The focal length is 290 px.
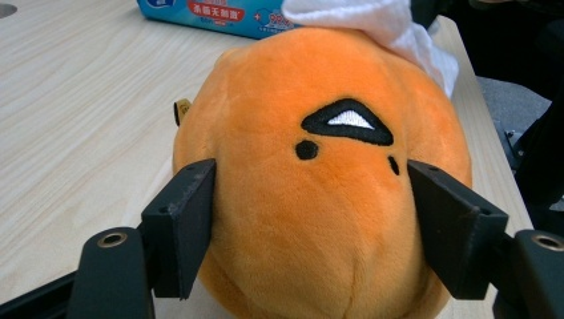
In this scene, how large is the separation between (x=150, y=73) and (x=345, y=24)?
20.3 cm

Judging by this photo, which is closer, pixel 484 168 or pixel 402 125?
pixel 402 125

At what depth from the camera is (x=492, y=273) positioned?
0.063 metres

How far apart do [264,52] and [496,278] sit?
0.287ft

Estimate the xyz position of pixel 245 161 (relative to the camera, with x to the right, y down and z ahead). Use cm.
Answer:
(-1.0, 0.0, 8.0)

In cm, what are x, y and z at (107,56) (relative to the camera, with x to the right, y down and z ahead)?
(-16.3, -9.6, 26.7)

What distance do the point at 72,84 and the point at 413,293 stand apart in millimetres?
277

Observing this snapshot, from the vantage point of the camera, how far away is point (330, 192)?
0.230 ft

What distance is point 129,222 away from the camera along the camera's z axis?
0.155 meters

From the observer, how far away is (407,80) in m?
0.100

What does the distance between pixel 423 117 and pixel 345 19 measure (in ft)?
0.148

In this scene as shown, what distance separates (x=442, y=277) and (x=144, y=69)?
269mm

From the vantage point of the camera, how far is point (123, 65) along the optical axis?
25.8 centimetres

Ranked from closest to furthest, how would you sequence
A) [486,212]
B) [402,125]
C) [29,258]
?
1. [486,212]
2. [402,125]
3. [29,258]

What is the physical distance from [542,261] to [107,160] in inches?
8.13

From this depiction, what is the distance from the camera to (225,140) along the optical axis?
0.087 meters

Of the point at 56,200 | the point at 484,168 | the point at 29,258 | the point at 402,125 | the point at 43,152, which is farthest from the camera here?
the point at 484,168

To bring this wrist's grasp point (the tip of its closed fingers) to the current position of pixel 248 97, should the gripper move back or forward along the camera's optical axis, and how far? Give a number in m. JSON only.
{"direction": "back", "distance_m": 0.025}

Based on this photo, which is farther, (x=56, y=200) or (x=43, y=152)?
(x=43, y=152)

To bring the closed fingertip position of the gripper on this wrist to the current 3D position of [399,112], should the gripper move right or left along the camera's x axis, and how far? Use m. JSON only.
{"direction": "right", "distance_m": 0.027}

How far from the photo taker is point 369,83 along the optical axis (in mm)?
87

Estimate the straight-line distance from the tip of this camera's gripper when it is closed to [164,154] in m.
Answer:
0.116

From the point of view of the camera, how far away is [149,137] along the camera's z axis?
0.656 ft

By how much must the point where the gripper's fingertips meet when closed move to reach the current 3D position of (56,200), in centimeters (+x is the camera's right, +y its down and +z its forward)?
(-13.6, 1.5, 4.7)

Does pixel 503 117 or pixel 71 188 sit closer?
pixel 71 188

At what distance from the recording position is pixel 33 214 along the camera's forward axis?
154 mm

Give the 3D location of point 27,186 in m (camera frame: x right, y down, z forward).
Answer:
(-0.147, 0.016, 0.165)
